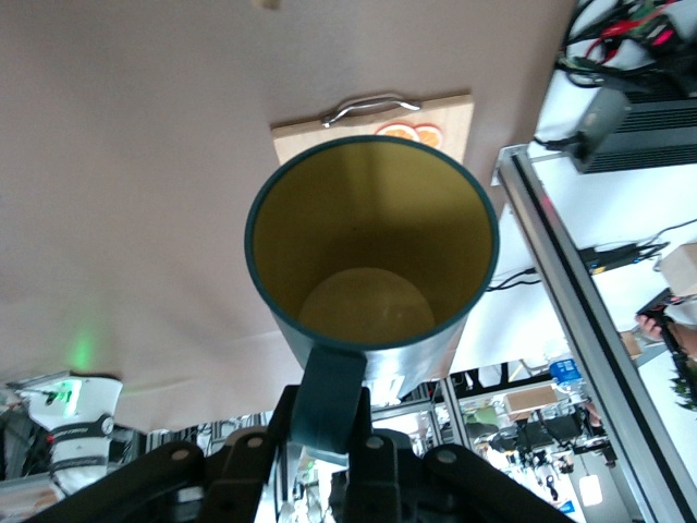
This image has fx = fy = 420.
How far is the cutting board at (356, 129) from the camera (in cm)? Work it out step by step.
Physical size: about 24.3 cm
Endpoints: (271, 130), (469, 128)
Apparent size = sqrt((469 - 271)^2 + (130 - 128)^2) = 198 px
Distance from the camera = focal length * physical size / apparent size = 420 * 24.3 / 198 = 51.5 cm
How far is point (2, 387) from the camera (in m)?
0.999
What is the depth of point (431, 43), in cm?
43.2
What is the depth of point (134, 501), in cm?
9.4
